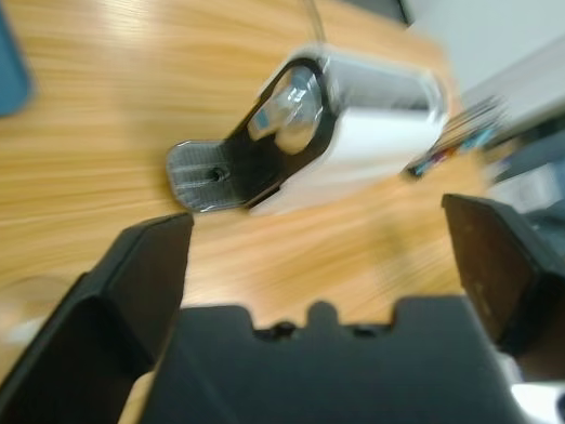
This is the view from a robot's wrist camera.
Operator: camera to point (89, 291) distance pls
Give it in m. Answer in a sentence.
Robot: Looking through the camera, point (89, 291) is about 0.074 metres away.
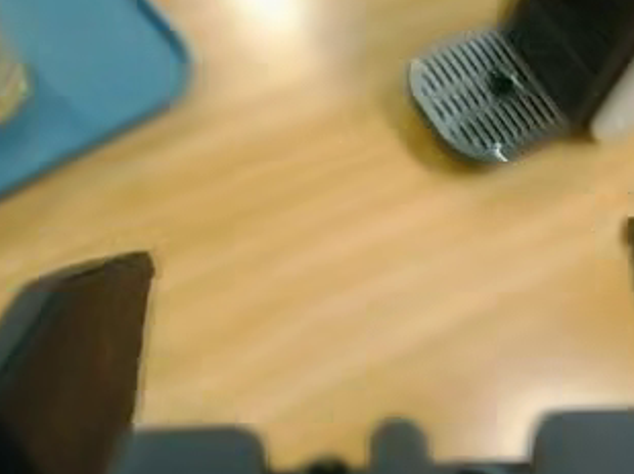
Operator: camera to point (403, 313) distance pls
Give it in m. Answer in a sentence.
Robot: Looking through the camera, point (403, 313) is about 0.322 metres away.
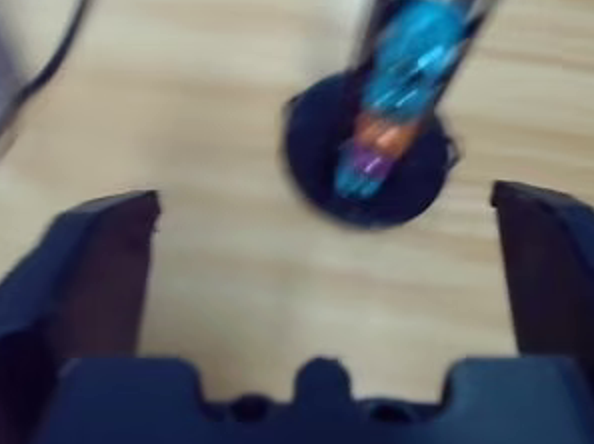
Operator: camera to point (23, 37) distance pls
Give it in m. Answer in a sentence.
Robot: Looking through the camera, point (23, 37) is about 0.393 metres away.
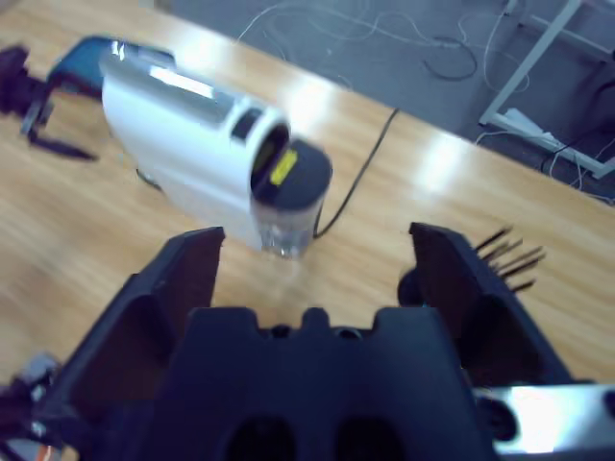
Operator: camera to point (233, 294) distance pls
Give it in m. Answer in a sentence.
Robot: Looking through the camera, point (233, 294) is about 0.443 metres away.
